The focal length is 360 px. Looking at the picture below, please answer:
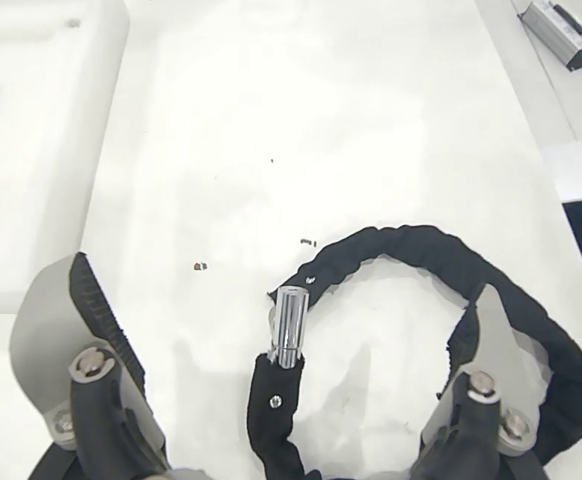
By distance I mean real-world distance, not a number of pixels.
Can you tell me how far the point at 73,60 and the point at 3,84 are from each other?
0.201ft

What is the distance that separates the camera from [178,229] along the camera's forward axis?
271 mm

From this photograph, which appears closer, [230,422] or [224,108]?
[230,422]

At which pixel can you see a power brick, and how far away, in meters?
(560, 33), 1.181 meters

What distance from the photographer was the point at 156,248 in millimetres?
265

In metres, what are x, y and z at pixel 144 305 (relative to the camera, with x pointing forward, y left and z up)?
(0.246, 0.102, -0.046)

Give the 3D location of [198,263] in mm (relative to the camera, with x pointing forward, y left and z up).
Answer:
(260, 67, -17)

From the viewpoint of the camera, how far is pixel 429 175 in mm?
296

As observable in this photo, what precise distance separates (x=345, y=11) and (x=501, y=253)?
0.935ft

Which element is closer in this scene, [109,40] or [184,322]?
[184,322]

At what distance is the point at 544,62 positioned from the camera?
3.993 feet

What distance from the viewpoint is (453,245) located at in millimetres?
247

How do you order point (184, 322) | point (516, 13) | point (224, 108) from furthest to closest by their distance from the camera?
1. point (516, 13)
2. point (224, 108)
3. point (184, 322)

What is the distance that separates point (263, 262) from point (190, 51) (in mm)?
226

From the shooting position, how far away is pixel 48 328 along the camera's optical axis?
0.087 m

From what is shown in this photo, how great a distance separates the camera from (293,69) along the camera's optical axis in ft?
1.119

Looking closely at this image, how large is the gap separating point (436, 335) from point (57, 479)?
22.9 cm

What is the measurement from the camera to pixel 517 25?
1286 mm
